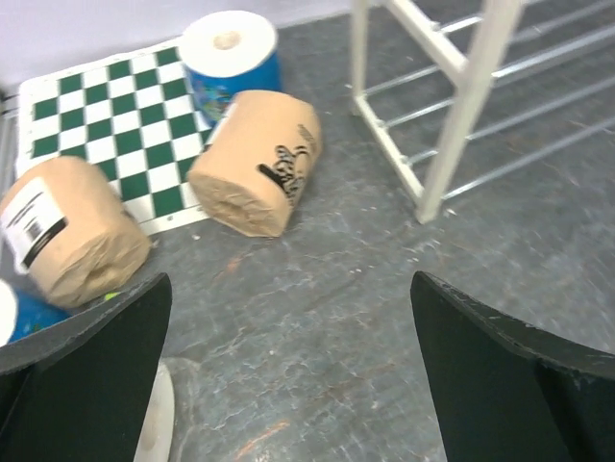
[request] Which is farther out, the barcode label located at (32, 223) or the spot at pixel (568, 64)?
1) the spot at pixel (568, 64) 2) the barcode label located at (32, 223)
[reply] 1
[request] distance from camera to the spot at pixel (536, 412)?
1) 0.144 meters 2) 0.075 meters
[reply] 2
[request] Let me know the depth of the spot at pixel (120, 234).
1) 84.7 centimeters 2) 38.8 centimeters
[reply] 2
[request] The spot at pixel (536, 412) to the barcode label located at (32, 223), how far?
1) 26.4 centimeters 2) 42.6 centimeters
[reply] 2
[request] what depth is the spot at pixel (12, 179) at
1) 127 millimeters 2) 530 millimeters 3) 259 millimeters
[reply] 2
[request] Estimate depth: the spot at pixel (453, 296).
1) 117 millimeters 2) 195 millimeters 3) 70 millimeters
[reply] 1
